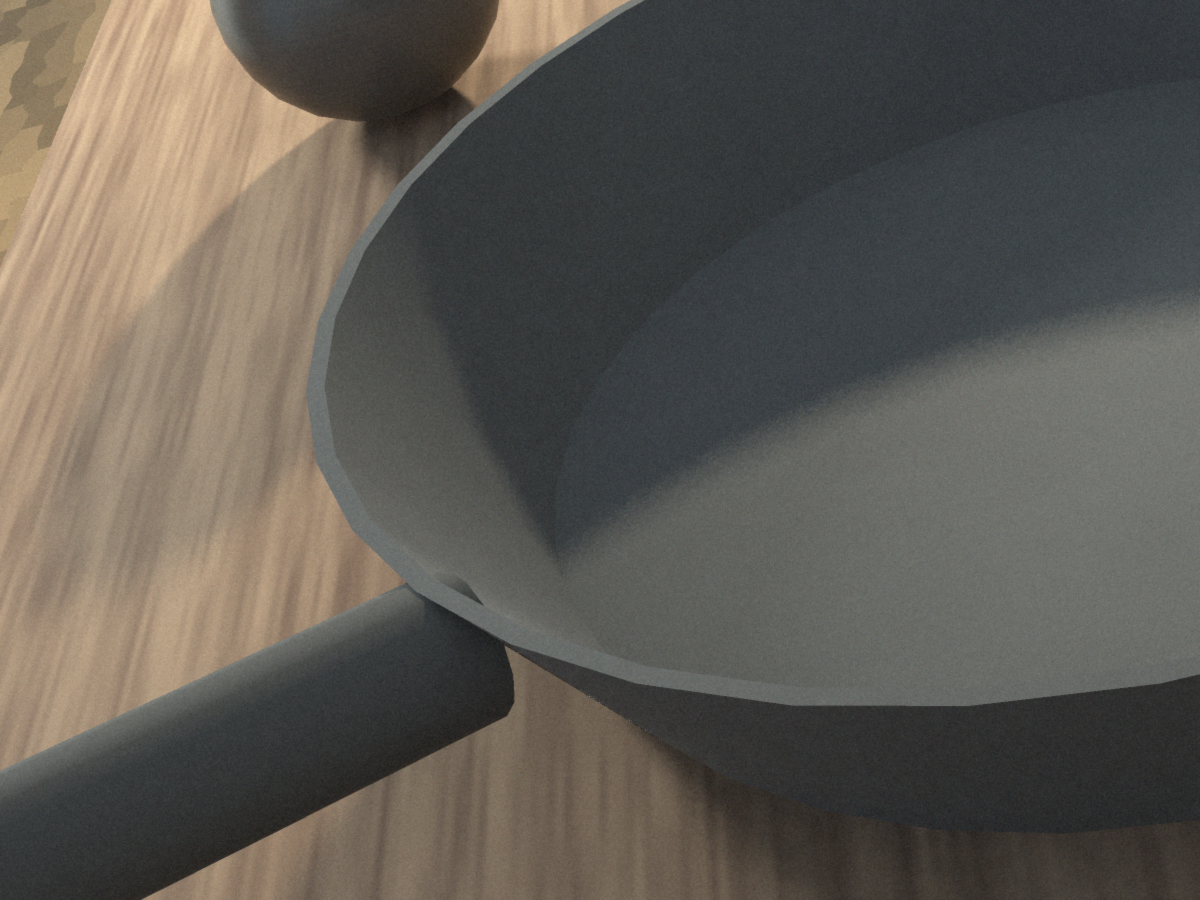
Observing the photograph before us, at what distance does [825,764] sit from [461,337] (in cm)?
13.2

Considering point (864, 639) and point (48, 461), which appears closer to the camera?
point (864, 639)

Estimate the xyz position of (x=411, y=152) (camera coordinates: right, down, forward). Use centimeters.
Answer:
(-4.2, -6.6, 52.9)

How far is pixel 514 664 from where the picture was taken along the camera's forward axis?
0.37 m

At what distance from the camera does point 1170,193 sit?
1.354 feet

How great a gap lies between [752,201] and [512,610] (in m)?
0.14

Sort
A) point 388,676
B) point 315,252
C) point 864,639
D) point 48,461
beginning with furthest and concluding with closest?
1. point 315,252
2. point 48,461
3. point 864,639
4. point 388,676

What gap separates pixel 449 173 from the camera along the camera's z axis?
41.7 centimetres

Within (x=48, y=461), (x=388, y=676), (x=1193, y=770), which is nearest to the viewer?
(x=1193, y=770)

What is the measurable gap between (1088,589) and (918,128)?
0.14 meters

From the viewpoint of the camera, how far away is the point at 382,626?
306 millimetres

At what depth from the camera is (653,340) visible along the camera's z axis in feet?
1.39

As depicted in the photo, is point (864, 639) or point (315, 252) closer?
point (864, 639)

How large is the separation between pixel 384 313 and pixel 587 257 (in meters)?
0.05

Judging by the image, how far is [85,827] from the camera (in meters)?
0.28

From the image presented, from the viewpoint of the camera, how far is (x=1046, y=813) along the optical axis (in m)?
0.30

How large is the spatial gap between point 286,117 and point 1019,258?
21.9cm

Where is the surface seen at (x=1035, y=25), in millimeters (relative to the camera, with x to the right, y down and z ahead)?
(83, -81, 450)

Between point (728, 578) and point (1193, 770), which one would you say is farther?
point (728, 578)

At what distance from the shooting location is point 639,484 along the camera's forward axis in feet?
1.28

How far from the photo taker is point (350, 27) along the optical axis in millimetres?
507

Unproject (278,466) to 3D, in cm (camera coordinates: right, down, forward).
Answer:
(-5.9, 0.3, 43.7)

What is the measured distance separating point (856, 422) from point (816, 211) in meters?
0.07
